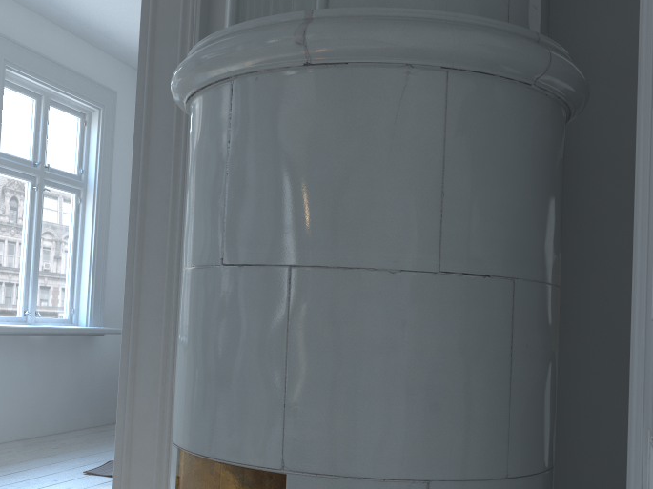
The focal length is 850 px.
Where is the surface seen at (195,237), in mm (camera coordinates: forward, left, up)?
(1462, 228, 12)

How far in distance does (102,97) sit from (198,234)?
5037 mm

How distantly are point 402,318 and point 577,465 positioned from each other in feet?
2.31

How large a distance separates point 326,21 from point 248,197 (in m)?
0.30

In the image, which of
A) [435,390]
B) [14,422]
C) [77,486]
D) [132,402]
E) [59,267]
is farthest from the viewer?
[59,267]

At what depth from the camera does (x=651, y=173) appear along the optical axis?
985 millimetres

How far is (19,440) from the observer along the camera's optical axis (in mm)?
5350

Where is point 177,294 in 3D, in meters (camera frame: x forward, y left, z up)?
(2.01, 0.36, -0.12)

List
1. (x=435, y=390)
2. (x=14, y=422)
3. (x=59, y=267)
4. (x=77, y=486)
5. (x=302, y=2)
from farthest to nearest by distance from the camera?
(x=59, y=267), (x=14, y=422), (x=77, y=486), (x=302, y=2), (x=435, y=390)

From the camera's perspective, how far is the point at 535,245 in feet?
4.59

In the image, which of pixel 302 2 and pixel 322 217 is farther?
pixel 302 2

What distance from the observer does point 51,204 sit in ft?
19.1

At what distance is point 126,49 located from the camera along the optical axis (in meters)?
6.22

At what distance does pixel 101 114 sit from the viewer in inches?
243

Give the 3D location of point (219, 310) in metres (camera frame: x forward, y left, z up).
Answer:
(1.38, 0.18, -0.11)

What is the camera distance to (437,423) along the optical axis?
127cm

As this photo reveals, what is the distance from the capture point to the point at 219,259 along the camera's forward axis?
54.7 inches

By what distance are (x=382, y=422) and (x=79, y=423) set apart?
17.1 ft

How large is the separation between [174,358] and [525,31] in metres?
1.10

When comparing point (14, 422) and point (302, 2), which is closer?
point (302, 2)

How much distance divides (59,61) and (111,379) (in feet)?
7.88

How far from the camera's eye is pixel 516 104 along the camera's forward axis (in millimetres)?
1378
